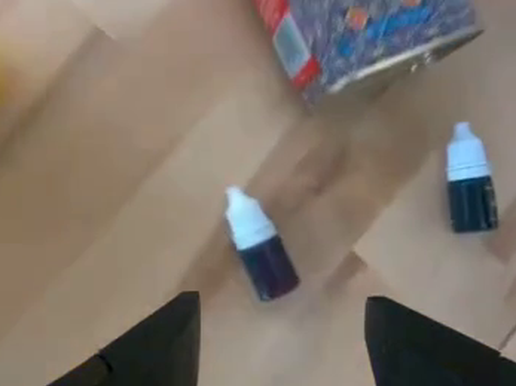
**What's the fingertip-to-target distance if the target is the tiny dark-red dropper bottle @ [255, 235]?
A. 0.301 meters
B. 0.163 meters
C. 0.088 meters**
C

